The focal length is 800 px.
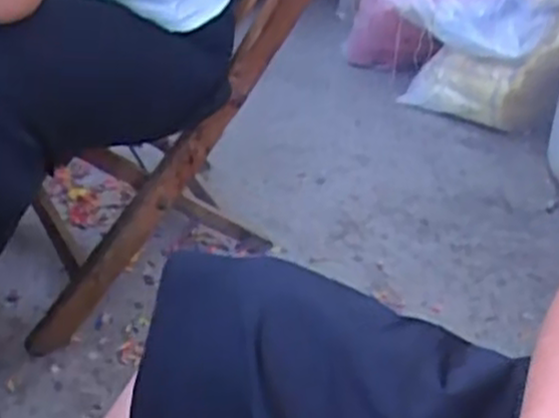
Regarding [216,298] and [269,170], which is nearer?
[216,298]

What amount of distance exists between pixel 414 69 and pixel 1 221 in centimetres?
105.3

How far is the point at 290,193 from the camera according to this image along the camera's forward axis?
4.731 feet

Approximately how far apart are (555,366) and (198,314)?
25.0 centimetres

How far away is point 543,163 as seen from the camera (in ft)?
4.996

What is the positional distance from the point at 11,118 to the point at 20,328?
1.842 feet

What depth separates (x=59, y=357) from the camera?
1.164 m

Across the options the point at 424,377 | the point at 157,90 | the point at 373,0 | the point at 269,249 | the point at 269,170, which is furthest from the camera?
the point at 373,0

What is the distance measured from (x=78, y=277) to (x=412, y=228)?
57.9cm

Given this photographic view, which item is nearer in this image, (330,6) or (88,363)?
(88,363)

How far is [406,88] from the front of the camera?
5.465 feet

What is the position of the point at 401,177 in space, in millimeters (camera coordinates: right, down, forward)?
(225, -57, 1475)

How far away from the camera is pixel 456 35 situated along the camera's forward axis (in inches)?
59.27

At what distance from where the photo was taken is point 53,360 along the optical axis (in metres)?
1.158

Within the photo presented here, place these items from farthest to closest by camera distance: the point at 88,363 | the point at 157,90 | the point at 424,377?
1. the point at 88,363
2. the point at 157,90
3. the point at 424,377

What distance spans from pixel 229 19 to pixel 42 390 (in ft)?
1.854

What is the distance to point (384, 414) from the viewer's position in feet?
1.620

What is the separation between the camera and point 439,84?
1.624 m

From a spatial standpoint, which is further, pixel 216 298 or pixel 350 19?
pixel 350 19

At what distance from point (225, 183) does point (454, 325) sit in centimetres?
46.8

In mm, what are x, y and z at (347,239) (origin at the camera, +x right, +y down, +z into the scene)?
(116, 51, 1366)

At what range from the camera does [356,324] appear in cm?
53.7

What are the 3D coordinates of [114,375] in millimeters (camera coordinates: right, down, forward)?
(-231, 234, 1140)
